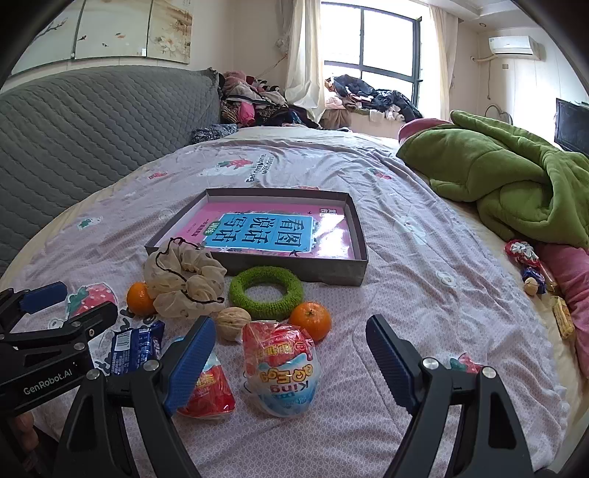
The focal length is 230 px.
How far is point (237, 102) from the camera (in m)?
1.59
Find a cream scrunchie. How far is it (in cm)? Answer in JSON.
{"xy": [184, 279], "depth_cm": 20.8}
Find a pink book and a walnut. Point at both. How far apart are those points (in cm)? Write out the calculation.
Pink book: pixel (280, 232), depth ≈ 35.6 cm
Walnut: pixel (232, 323), depth ≈ 18.7 cm
Gap in the image plane ≈ 10.3 cm
Depth gap = 35.6 - 18.7 = 16.9 cm
Total distance = √(gap in the image plane² + depth gap²) = √(10.3² + 16.9²) = 19.8 cm
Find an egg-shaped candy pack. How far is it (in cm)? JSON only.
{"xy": [282, 371], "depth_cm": 13.3}
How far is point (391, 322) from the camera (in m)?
0.22
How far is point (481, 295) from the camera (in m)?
0.23
